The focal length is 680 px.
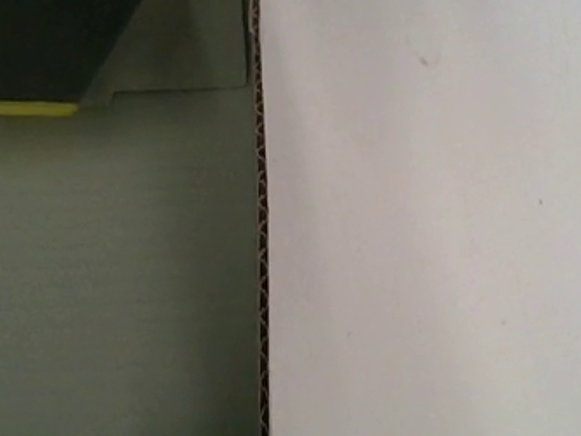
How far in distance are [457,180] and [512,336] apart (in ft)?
0.243

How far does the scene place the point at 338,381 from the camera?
239mm

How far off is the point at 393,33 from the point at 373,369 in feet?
0.426

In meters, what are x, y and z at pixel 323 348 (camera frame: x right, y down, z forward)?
(0.011, 0.046, 0.236)

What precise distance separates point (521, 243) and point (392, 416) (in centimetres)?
10.3

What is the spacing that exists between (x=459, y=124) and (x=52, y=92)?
209mm

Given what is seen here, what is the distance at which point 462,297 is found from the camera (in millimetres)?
278

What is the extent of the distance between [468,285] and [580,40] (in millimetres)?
149

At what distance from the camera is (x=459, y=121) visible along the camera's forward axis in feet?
0.931

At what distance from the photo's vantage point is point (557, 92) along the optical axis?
0.325 meters

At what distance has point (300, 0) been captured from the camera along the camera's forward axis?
24.1cm

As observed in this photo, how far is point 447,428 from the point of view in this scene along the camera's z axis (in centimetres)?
26.8

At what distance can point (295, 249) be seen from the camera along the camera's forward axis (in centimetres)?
23.2

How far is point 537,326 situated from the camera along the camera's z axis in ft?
0.996

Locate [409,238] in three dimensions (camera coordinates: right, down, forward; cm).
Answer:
(4.6, 0.8, 26.3)

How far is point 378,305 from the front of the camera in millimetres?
252

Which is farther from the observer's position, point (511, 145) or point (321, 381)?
point (511, 145)

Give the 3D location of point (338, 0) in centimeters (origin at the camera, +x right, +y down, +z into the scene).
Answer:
(1.8, -8.0, 25.1)

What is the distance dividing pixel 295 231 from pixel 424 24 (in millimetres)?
108
